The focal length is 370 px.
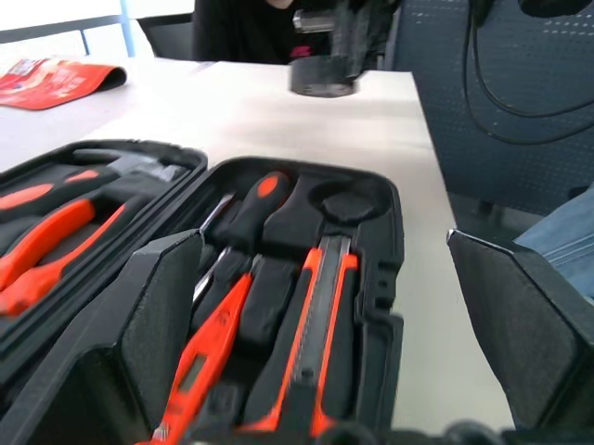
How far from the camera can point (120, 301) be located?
0.212 ft

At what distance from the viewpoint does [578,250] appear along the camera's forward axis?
2.246 feet

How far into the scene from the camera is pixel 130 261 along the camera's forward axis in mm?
75

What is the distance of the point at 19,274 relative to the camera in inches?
7.52

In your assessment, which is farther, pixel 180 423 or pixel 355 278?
pixel 355 278

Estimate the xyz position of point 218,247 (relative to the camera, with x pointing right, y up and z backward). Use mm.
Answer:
(-46, -14, -218)

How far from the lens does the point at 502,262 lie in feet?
0.245

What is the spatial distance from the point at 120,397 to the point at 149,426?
0.036ft

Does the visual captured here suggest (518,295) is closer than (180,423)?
Yes

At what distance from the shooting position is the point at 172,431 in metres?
0.126

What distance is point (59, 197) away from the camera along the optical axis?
24.9 centimetres

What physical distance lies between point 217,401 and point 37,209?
0.188 meters

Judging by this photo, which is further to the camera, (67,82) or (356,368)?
(67,82)

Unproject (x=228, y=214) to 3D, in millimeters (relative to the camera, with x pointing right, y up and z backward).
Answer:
(-45, 7, -243)

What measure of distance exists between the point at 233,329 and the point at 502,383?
115 millimetres

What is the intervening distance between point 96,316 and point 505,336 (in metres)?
0.078

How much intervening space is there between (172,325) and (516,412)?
0.235 ft

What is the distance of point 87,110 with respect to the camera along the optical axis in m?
0.502

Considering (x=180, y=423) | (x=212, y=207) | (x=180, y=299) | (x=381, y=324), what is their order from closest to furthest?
(x=180, y=299)
(x=180, y=423)
(x=381, y=324)
(x=212, y=207)

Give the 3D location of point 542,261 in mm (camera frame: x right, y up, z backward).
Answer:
(50, -7, -74)

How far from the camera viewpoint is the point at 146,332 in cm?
6.6

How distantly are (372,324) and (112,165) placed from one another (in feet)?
0.806

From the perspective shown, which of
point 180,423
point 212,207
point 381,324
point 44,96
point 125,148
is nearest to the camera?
point 180,423
